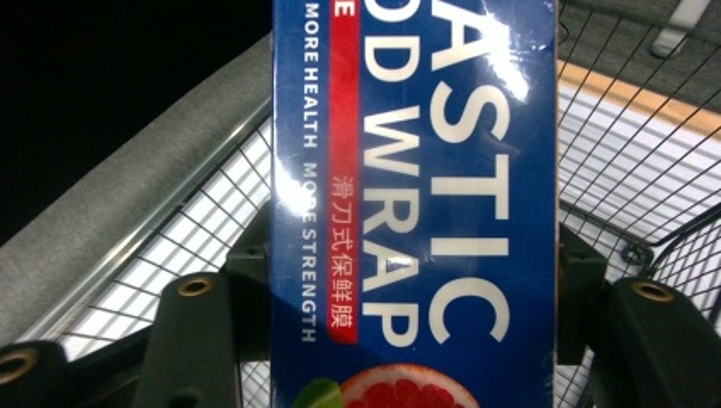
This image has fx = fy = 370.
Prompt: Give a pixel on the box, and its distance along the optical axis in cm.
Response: [417, 196], 6.2 cm

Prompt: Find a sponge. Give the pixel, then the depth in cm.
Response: I can't answer that: there isn't a sponge in the photo.

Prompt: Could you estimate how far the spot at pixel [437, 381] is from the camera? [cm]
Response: around 6.4 cm

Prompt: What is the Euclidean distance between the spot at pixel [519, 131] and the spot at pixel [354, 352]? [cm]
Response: around 4.8 cm

